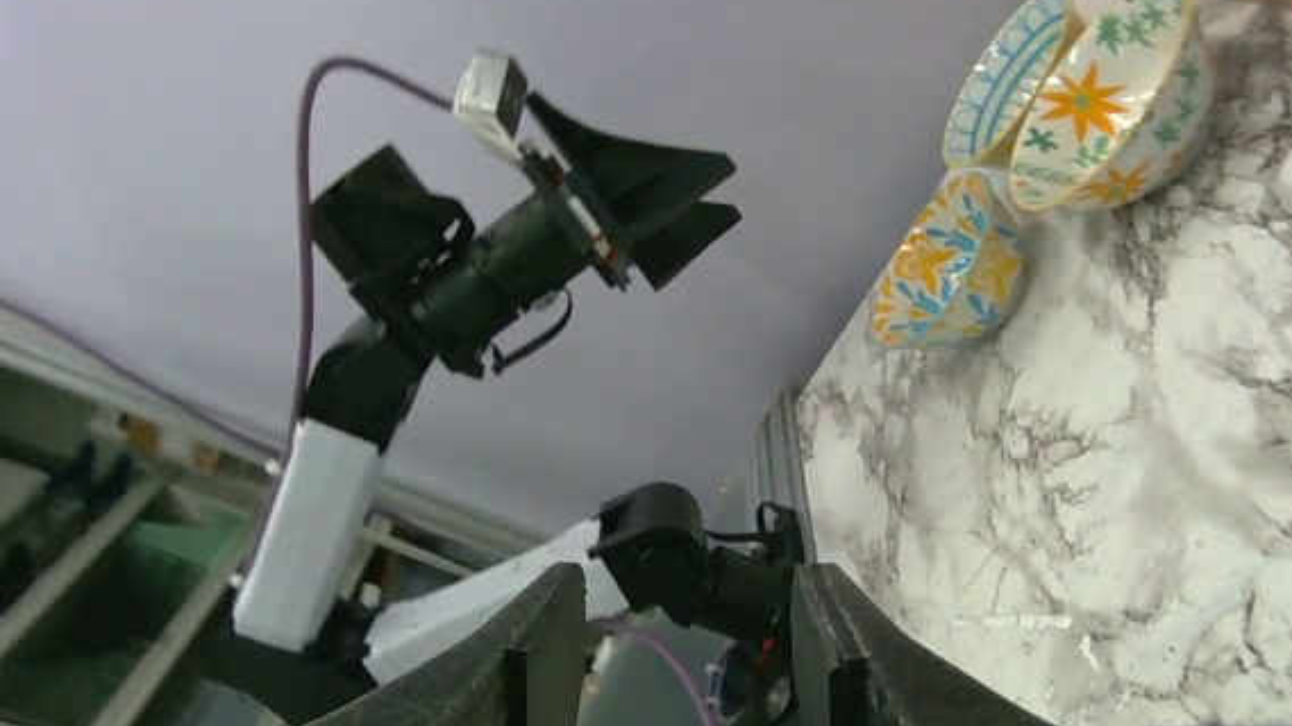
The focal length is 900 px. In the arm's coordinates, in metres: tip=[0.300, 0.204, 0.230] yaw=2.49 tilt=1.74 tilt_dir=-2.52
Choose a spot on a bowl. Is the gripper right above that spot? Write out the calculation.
Bowl: at (1143, 141)
Where the gripper would land: below the picture
Gap right in the picture: about 0.109 m
Gap up in the picture: about 0.303 m
Picture right, in the arm's axes = (cos(yaw), sin(yaw)) = (cos(2.49), sin(2.49)) = (-0.795, 0.606)
Picture up, in the arm's axes = (-sin(yaw), cos(yaw)) = (-0.606, -0.795)
Move = gap right * picture right + gap up * picture up = 0.109 * (-0.795, 0.606) + 0.303 * (-0.606, -0.795) = (-0.270, -0.175) m
Target = tip + move = (0.300, 0.204) + (-0.270, -0.175) = (0.030, 0.029) m
Length of the move = sqrt((-0.270)^2 + (-0.175)^2) = 0.322 m
Lined up (within 0.02 m)? 0.322 >= 0.02, so no
